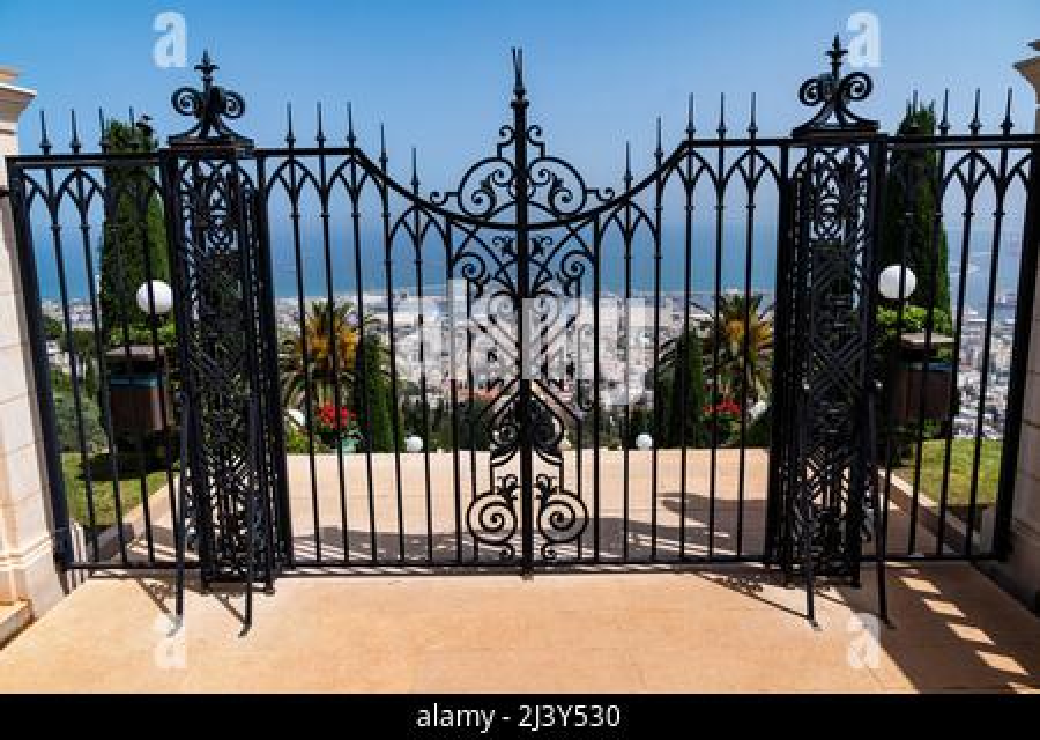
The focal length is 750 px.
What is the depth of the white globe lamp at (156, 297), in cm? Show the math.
Opposite edges: (135, 297), (173, 297)
Real span ~ 28.5 cm
Apparent span = 173 - 135 = 38 px
Distance from the camera = focal length * real span / apparent span = 750 * 28.5 / 38 = 562.5 cm
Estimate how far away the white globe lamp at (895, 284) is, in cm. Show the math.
Opposite edges: (877, 282), (917, 282)
Real span ~ 28.2 cm
Apparent span = 917 - 877 = 40 px
Distance from the camera = focal length * real span / apparent span = 750 * 28.2 / 40 = 528.8 cm
